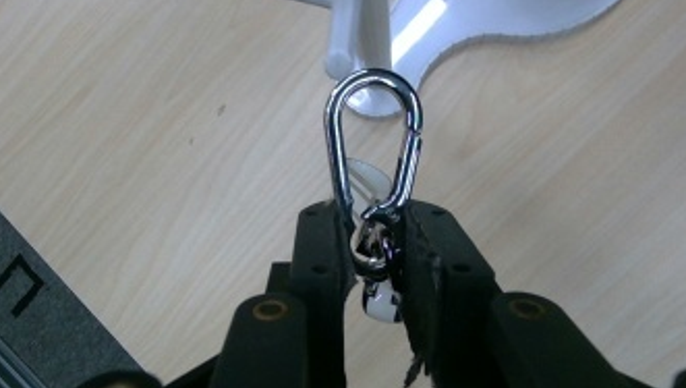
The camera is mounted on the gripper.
camera depth of the silver carabiner at (374, 137) ... 32 cm
camera depth of the white stand at (519, 9) ... 30 cm
camera depth of point (672, 306) ... 30 cm
